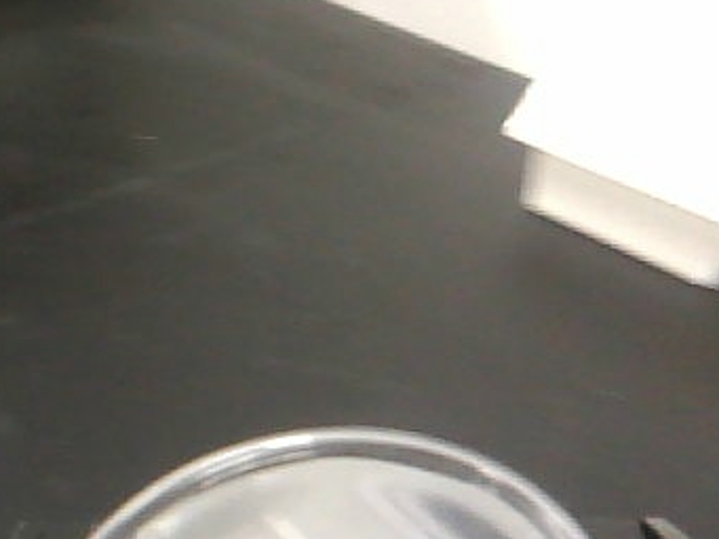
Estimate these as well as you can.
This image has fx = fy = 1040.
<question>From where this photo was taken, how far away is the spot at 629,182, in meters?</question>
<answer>approximately 0.600 meters</answer>
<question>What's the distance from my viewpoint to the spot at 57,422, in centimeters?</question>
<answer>approximately 45.6 centimeters</answer>
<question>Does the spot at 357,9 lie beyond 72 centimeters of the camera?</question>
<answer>yes</answer>
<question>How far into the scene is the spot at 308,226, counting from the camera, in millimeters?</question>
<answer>approximately 635 millimeters</answer>
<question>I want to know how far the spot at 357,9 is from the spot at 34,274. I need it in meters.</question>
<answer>approximately 0.547 meters</answer>
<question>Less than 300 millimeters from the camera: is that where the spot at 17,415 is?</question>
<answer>no</answer>
